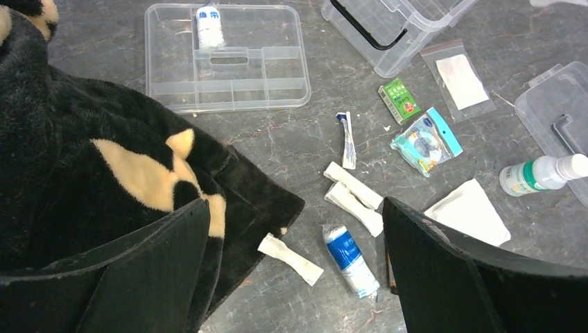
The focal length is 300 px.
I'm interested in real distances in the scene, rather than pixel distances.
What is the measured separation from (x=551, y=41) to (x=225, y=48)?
58.5 centimetres

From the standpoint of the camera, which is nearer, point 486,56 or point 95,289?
point 95,289

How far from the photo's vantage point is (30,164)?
136mm

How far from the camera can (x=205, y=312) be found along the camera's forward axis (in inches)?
9.43

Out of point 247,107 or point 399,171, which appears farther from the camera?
point 399,171

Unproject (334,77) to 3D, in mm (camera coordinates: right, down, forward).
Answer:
(53, -132, 439)

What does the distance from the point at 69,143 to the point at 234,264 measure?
0.721ft

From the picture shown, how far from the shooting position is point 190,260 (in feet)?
0.40

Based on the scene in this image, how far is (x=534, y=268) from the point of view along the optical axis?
0.06m

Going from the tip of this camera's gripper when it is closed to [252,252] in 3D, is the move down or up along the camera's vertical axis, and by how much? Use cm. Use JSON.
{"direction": "down", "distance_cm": 8.1}

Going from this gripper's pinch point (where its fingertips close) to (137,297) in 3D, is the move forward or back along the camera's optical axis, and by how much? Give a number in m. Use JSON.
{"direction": "back", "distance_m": 0.068}

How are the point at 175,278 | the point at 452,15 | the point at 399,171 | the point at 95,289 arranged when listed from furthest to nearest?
the point at 399,171 → the point at 452,15 → the point at 175,278 → the point at 95,289

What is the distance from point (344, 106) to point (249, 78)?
0.456 ft

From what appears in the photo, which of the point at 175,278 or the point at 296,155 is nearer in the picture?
the point at 175,278

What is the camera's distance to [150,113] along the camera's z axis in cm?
26.9

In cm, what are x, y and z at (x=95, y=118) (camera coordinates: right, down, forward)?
(-13.3, -3.2, 19.4)

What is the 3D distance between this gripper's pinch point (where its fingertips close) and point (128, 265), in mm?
84

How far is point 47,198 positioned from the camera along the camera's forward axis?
0.15 metres

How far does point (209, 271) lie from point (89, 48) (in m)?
0.34

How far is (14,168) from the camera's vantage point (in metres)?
0.13

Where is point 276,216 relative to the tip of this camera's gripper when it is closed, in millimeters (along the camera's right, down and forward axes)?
(-25, 41, 215)

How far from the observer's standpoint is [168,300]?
0.329 ft

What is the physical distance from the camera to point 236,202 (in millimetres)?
360

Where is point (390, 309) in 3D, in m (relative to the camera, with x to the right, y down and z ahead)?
(0.114, 0.175, 0.369)

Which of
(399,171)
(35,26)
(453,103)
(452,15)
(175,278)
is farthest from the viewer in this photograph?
(453,103)

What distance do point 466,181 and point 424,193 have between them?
0.07 m

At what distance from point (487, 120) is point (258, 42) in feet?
1.22
